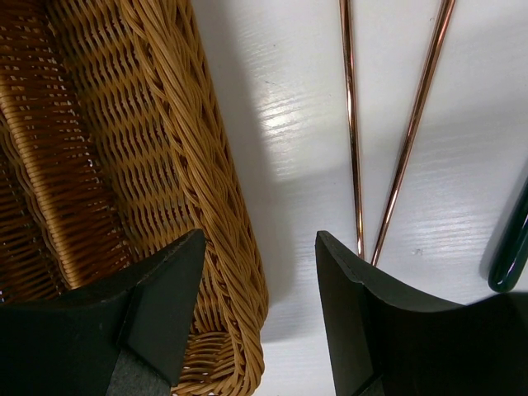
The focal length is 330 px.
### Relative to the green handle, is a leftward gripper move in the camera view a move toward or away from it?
Away from

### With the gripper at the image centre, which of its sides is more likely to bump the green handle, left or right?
Right

